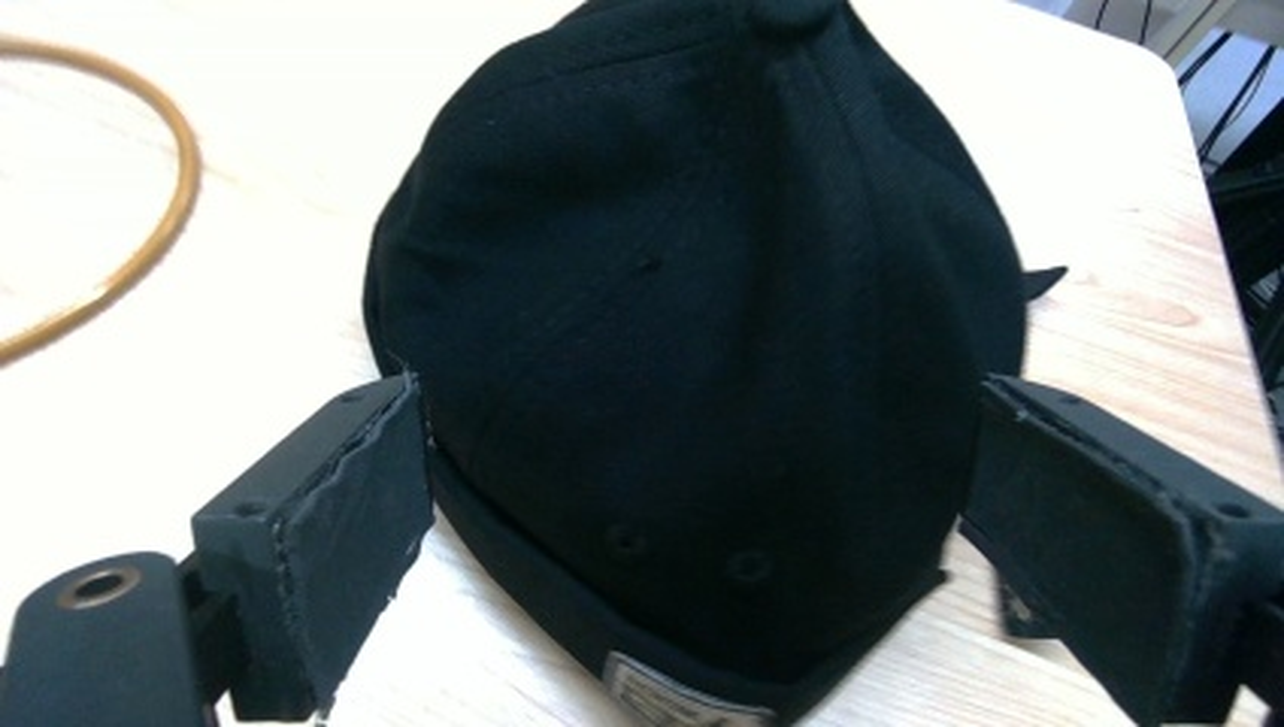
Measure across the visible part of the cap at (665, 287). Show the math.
Actual size ≈ 14.3 cm
Edges: (464, 86), (938, 559)
Apparent size = sqrt((938 - 464)^2 + (559 - 86)^2) = 670 px
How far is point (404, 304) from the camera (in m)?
0.155
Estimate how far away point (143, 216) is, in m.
0.211
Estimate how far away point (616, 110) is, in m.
0.132
